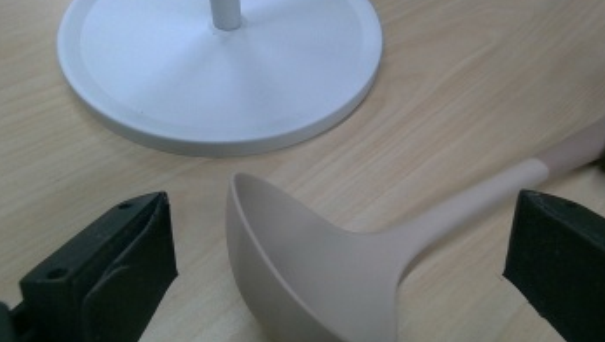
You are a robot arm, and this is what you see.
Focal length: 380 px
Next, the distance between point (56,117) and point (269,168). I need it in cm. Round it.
13 centimetres

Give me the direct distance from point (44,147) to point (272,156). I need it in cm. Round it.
12 centimetres

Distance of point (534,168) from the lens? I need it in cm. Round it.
21 centimetres

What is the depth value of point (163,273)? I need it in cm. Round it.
9 centimetres

